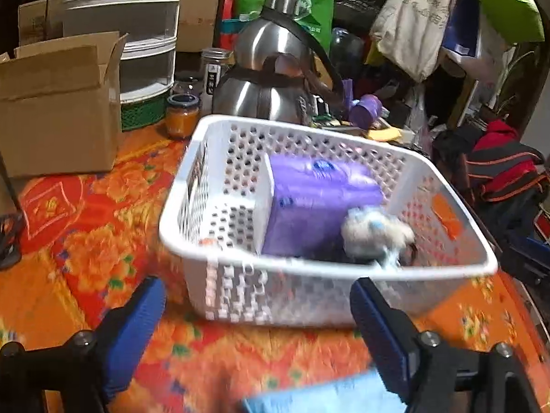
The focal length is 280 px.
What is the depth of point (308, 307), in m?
0.214
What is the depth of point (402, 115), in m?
0.658
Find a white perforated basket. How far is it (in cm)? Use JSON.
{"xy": [207, 222], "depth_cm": 34.4}
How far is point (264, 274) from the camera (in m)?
0.177
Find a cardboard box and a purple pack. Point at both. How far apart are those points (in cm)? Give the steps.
Cardboard box: at (52, 99), depth ≈ 29.2 cm
Purple pack: at (314, 193), depth ≈ 26.5 cm
Difference in the image plane ≈ 35.5 cm
Depth difference = 29.2 - 26.5 = 2.7 cm
Total distance = √(difference in the image plane² + depth difference²) = √(35.5² + 2.7²) = 35.6 cm
